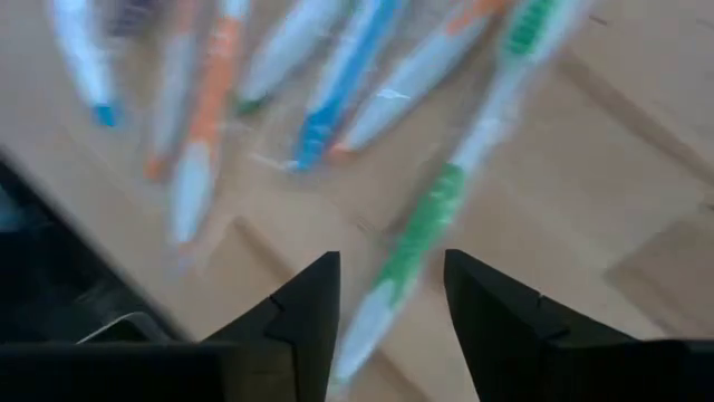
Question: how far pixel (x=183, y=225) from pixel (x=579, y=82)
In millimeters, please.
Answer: Approximately 178 millimeters.

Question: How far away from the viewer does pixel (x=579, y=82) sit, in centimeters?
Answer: Looks like 10.5 centimeters.

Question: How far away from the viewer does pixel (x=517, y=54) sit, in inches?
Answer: Close to 4.0 inches.

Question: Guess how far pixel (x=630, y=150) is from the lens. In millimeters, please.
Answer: 105 millimeters from the camera.

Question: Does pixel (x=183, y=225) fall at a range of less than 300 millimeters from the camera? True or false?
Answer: True

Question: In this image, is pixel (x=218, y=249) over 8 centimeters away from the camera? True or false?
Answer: True

